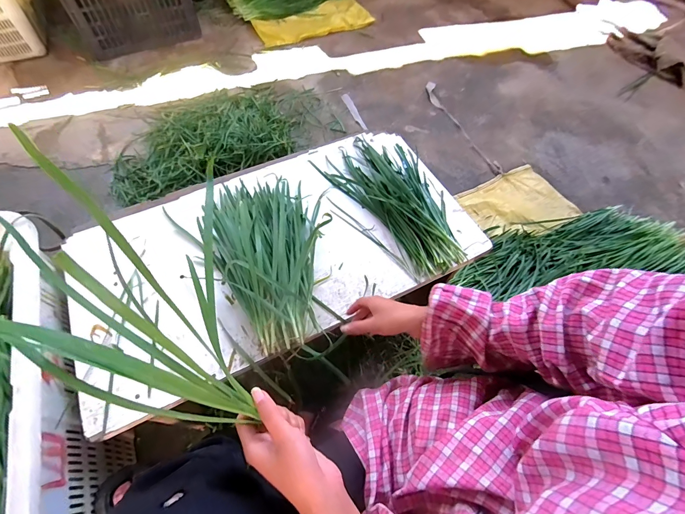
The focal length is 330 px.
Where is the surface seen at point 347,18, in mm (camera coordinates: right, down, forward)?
(21, -1034, 1453)

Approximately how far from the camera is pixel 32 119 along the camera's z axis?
43.84 inches

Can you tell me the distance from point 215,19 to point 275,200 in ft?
4.224

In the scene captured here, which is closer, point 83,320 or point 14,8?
point 83,320

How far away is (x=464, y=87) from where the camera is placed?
1264 millimetres

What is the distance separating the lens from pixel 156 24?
1318 millimetres

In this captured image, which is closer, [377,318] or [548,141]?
[377,318]

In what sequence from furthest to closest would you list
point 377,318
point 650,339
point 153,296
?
point 153,296 > point 377,318 > point 650,339

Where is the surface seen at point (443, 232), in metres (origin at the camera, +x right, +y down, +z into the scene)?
(0.179, -0.044, 0.590)

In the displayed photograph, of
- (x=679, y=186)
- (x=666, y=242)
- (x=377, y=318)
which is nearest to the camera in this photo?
(x=377, y=318)

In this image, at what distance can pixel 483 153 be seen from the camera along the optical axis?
1.101 meters

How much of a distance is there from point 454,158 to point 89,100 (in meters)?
1.296

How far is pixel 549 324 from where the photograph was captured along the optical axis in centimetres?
31.7

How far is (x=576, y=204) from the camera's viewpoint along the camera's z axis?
1052 millimetres

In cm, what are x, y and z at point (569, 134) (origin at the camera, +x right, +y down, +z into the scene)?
(77.2, -41.6, 113.6)

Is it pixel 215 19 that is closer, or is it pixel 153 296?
pixel 153 296

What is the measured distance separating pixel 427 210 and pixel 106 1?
1445mm

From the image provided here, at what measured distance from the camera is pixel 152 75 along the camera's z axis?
1.274m

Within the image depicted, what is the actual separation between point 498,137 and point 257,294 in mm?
1009

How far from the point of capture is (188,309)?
55.5 centimetres

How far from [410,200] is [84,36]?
4.800 ft

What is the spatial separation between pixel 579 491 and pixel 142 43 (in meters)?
1.805

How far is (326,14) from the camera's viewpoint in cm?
147.9
